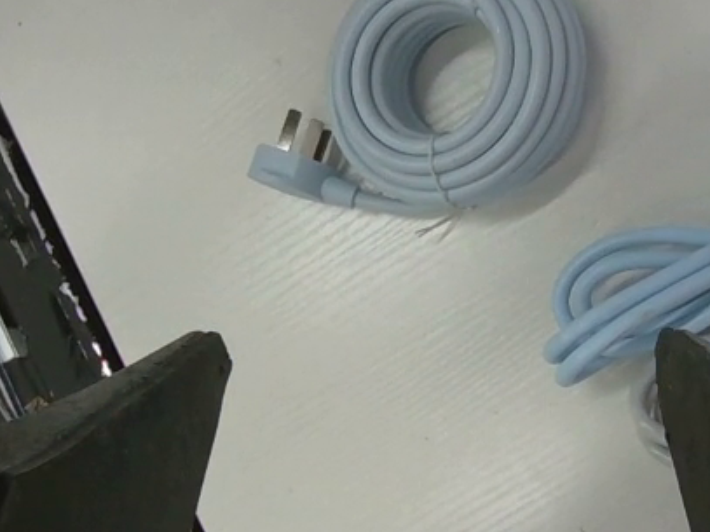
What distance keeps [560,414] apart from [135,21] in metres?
0.292

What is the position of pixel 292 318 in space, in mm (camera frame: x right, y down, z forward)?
(-28, 24, 360)

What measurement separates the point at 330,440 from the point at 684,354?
0.794ft

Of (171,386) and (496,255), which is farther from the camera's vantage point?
(496,255)

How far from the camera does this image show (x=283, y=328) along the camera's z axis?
36.1 centimetres

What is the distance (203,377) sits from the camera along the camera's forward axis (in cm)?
14.1

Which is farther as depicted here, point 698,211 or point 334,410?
point 334,410

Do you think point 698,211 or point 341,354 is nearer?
point 698,211

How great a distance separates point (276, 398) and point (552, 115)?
18.1cm

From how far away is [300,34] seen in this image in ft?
1.200

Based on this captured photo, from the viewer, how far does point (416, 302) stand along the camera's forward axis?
33.5 cm

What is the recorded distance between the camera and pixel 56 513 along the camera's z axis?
91 millimetres

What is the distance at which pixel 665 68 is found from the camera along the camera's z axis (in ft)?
0.970

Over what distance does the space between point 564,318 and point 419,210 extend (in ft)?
0.275

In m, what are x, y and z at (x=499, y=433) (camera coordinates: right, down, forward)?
(0.062, 0.071, 0.316)

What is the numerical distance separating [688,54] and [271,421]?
0.805 ft

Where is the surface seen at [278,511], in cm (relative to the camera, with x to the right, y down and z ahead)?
(-3.4, 11.4, 35.7)

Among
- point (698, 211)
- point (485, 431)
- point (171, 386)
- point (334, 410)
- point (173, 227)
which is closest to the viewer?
point (171, 386)

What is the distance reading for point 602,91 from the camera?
0.306 metres

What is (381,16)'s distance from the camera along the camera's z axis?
0.321 metres

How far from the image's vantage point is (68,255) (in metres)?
0.417

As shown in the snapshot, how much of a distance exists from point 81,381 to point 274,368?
0.113 m

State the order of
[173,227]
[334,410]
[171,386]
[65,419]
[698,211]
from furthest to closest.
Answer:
[173,227] > [334,410] > [698,211] > [171,386] > [65,419]
